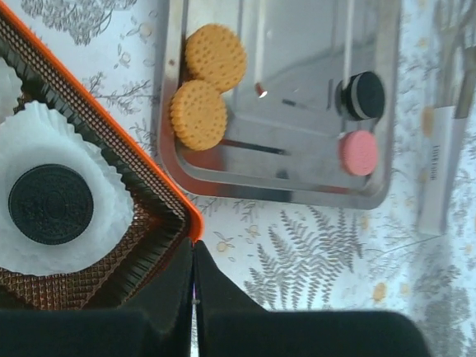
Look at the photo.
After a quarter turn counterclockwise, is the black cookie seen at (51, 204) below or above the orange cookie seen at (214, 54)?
Below
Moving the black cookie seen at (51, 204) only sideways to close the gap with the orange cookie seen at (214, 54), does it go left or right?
Right
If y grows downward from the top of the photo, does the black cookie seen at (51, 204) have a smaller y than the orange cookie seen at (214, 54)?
No
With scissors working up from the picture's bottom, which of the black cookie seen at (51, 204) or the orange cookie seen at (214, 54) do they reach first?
The black cookie
